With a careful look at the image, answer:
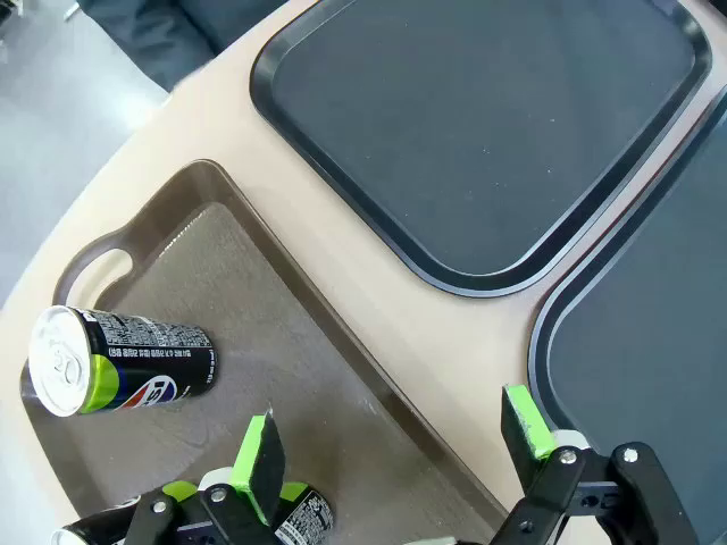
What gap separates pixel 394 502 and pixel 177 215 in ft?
0.804

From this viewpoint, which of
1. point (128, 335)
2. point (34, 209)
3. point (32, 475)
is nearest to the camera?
point (128, 335)

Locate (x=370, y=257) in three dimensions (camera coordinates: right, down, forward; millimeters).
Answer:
(5, -13, 251)

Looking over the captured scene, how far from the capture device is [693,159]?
0.218 meters

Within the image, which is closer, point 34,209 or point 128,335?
point 128,335

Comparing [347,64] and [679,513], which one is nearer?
[679,513]

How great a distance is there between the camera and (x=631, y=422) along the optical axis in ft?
0.680

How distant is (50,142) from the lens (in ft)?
3.882

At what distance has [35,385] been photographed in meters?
0.148

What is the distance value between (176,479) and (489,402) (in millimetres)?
223

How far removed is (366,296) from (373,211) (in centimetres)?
5.3

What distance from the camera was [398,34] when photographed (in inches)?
10.49

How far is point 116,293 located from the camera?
0.280 meters

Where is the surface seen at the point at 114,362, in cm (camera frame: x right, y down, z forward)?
(-11.3, 3.8, 16.1)

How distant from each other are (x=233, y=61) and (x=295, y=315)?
21.2 centimetres

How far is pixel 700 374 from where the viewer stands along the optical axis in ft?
0.661

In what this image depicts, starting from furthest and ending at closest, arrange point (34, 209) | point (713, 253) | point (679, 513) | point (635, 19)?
point (34, 209) → point (635, 19) → point (713, 253) → point (679, 513)

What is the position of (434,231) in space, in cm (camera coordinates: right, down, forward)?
(4.3, -2.8, 24.4)

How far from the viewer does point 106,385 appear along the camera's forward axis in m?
0.156

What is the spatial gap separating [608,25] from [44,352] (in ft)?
1.389

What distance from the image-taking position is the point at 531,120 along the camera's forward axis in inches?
9.54

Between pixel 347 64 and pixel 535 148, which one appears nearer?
pixel 535 148

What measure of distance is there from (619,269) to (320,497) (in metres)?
0.234
